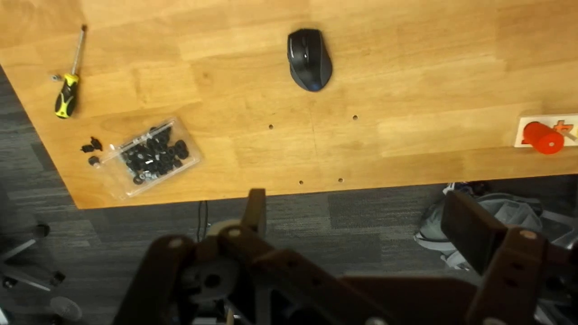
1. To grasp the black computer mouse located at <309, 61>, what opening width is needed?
6.6 cm
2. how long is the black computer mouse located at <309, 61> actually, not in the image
10.3 cm
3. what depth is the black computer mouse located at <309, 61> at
54.6 cm
